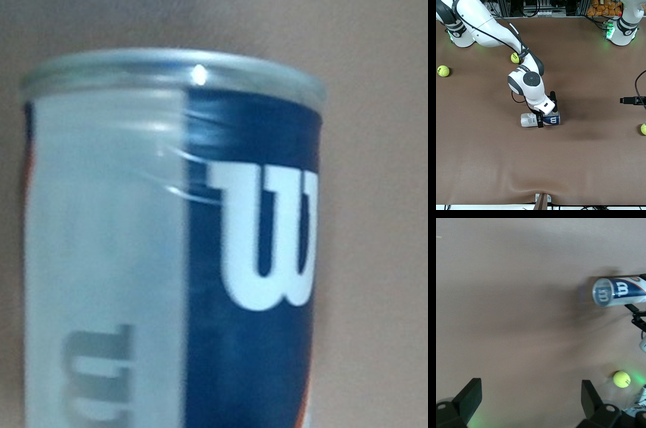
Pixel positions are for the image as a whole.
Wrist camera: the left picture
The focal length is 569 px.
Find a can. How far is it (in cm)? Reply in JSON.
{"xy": [173, 340], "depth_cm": 10.9}
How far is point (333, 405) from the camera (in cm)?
19.9
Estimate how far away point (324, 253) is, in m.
0.195
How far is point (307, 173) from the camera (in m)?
0.122
